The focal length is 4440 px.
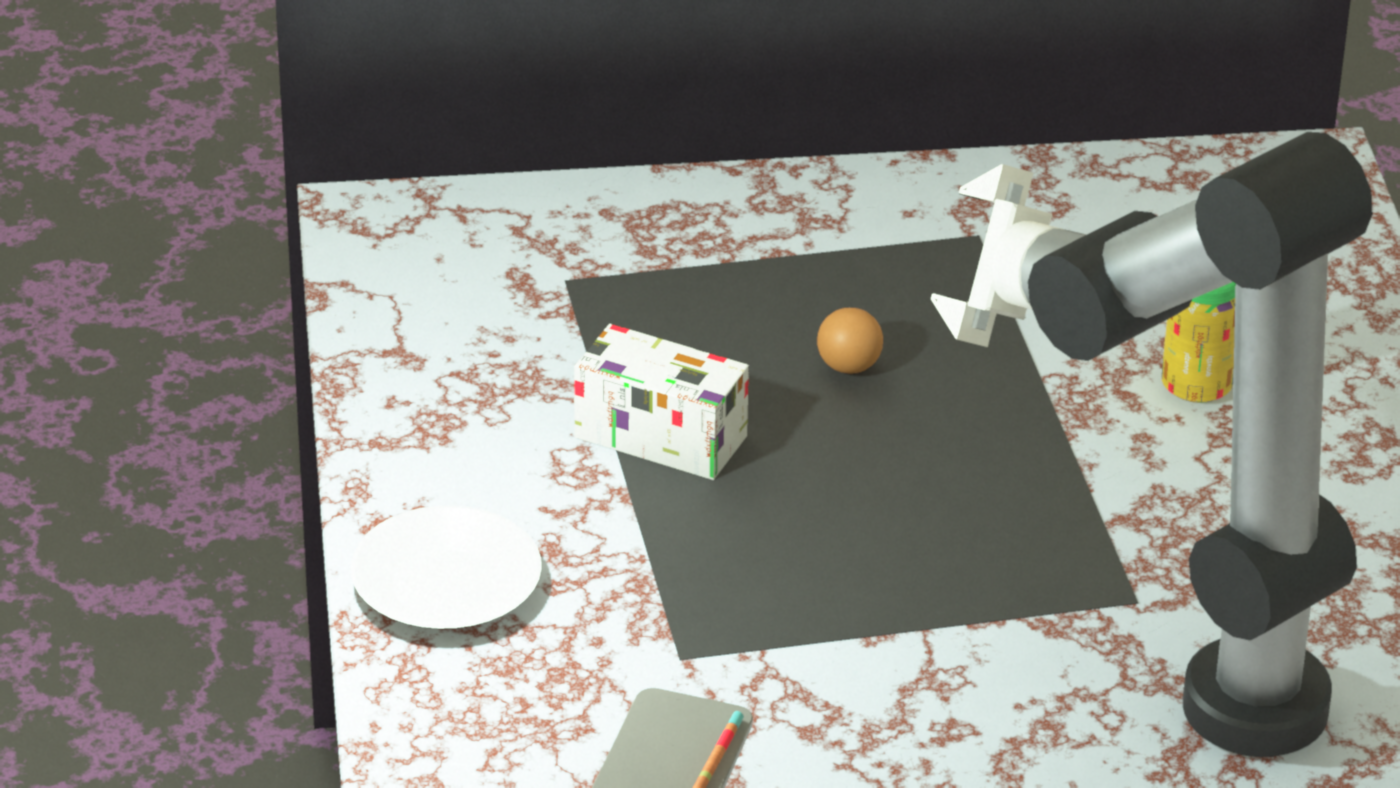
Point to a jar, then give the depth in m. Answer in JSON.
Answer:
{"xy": [1201, 347], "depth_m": 3.771}

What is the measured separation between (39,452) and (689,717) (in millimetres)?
1908

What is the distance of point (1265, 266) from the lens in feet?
10.491

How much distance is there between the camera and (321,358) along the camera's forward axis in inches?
151.46

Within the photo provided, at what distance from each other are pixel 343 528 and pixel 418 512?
67mm

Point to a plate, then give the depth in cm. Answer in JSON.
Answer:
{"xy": [445, 566], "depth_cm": 362.1}

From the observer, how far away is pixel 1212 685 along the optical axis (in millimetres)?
3471

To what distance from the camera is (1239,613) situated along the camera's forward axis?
3.385 meters

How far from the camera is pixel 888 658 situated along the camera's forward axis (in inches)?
139.55

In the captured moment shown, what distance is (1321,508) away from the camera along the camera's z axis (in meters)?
3.393

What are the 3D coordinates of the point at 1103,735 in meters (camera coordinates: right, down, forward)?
(0.316, 0.268, 3.476)

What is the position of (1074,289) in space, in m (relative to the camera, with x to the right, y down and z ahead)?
(0.285, -0.079, 3.374)

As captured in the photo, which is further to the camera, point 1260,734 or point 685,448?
point 685,448

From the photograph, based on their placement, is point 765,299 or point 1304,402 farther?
point 765,299

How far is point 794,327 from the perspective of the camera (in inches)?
153.14

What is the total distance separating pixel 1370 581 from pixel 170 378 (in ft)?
6.148

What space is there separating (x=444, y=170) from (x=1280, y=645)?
1.128 metres

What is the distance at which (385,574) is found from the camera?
141.98 inches

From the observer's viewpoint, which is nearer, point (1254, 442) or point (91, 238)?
point (1254, 442)
